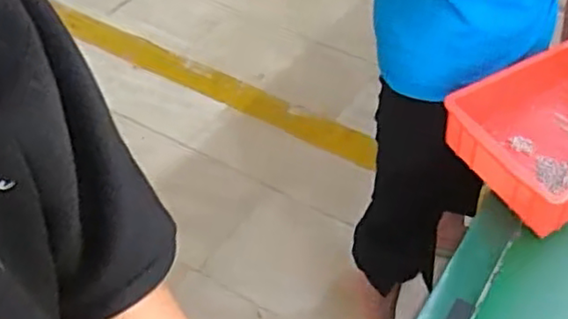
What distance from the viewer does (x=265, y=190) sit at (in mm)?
1747

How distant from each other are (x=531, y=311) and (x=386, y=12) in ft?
1.377

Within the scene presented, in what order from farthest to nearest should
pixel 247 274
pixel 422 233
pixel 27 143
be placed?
pixel 247 274, pixel 422 233, pixel 27 143

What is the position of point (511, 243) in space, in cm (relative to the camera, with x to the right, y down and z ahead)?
(26.4, 10.0, 74.4)

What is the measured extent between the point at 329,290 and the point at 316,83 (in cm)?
75.1

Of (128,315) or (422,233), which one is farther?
(422,233)

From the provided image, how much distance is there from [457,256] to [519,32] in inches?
13.73

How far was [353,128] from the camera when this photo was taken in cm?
192.7

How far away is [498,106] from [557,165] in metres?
0.109

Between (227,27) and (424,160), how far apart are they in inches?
55.72

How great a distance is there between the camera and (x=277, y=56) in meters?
2.160

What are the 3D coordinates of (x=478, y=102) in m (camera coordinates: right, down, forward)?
(0.252, -0.073, 0.823)

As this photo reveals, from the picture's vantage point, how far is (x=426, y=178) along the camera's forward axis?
3.255ft

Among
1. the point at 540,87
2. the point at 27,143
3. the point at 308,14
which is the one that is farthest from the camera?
the point at 308,14

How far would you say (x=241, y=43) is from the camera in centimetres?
222.4

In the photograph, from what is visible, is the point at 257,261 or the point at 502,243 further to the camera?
the point at 257,261

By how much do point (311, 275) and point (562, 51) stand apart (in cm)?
88.8

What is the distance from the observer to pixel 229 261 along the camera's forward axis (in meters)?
1.619

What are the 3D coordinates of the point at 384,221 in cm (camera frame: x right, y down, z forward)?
(17.1, 10.4, 111.2)

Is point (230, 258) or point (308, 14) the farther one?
point (308, 14)

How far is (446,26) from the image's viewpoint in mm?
827

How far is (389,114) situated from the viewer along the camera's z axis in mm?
965

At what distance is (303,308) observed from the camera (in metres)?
1.525
